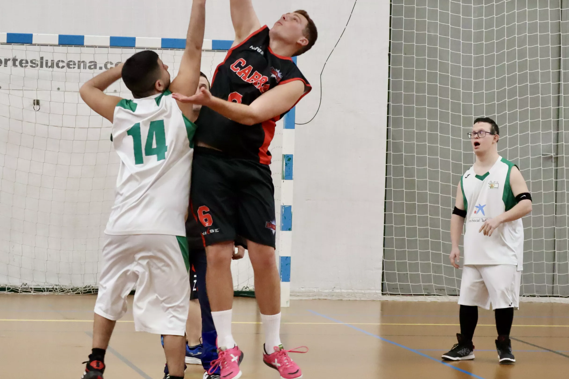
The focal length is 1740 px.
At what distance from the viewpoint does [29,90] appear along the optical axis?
1884 cm

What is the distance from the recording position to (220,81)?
9030mm

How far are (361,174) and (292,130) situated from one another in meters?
2.10

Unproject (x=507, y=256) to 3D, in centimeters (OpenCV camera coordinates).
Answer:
(161, 48, 1254)

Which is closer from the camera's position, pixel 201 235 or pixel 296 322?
pixel 201 235

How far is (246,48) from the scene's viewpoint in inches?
356

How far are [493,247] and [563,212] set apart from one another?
856 cm

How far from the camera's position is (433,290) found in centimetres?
2023

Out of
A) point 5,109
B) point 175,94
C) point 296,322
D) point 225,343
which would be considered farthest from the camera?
point 5,109

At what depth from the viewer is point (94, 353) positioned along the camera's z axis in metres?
8.00

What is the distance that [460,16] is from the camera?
20.4 metres

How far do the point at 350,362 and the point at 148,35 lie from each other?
7915 mm

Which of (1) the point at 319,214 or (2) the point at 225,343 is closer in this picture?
(2) the point at 225,343

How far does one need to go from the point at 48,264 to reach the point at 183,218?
35.9 feet

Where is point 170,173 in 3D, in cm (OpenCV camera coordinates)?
(-54, -7, 817)

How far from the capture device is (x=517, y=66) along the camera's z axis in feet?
67.7

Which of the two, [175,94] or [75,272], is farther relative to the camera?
[75,272]

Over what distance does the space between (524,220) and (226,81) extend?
12295 millimetres

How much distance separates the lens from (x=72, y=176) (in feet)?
62.4

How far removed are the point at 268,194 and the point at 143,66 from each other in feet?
4.02

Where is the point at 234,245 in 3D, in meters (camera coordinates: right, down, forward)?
(-0.26, 0.29, 9.11)

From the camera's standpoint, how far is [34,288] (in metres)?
18.8

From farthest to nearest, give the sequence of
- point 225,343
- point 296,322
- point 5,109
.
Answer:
1. point 5,109
2. point 296,322
3. point 225,343
